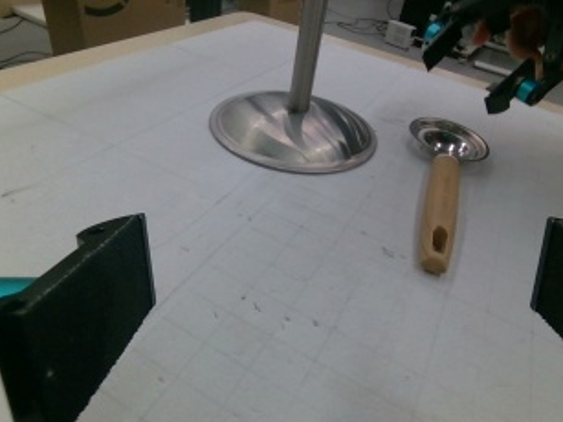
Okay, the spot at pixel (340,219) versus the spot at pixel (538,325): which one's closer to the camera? The spot at pixel (538,325) is closer to the camera.
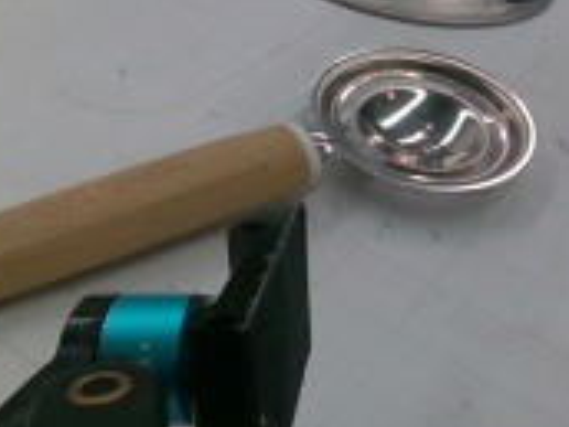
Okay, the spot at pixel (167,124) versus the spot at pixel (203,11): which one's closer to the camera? The spot at pixel (167,124) is closer to the camera.
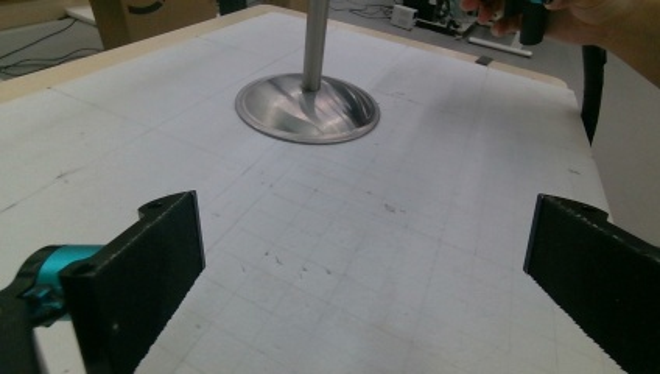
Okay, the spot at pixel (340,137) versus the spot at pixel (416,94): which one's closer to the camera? The spot at pixel (340,137) is closer to the camera.
